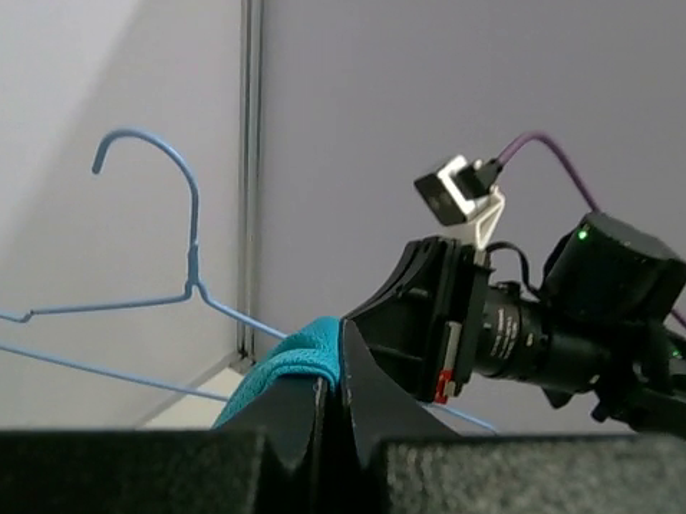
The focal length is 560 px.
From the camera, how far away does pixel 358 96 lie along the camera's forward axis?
2.848 feet

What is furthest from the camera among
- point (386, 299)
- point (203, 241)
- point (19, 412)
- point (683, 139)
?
point (203, 241)

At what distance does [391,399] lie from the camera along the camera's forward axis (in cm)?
9.3

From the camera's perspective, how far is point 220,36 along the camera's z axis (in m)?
0.883

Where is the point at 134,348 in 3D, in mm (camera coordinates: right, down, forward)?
(-350, 153, 933)

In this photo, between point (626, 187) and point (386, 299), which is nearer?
point (386, 299)

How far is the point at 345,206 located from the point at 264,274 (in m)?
0.256

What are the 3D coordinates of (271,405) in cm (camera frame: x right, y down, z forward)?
(-1.1, 2.4, 9.0)

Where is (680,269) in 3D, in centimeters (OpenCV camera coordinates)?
(20.8, 0.8, 34.4)

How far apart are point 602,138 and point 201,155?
603 mm

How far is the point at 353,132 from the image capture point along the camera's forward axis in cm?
89.6

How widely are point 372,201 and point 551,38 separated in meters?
0.361

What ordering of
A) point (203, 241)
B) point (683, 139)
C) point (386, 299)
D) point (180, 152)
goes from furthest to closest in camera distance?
point (203, 241) → point (180, 152) → point (683, 139) → point (386, 299)

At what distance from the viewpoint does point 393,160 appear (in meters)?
0.873

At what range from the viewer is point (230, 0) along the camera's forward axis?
0.877 m

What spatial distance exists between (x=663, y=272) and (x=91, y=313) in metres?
0.757

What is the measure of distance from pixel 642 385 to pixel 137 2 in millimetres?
732

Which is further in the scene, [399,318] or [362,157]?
[362,157]

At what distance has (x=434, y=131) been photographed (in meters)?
0.820

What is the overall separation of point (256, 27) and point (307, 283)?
0.455 metres

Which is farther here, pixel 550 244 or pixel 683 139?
pixel 550 244

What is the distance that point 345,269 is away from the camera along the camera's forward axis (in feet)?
3.291

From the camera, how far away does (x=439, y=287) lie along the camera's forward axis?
1.140ft
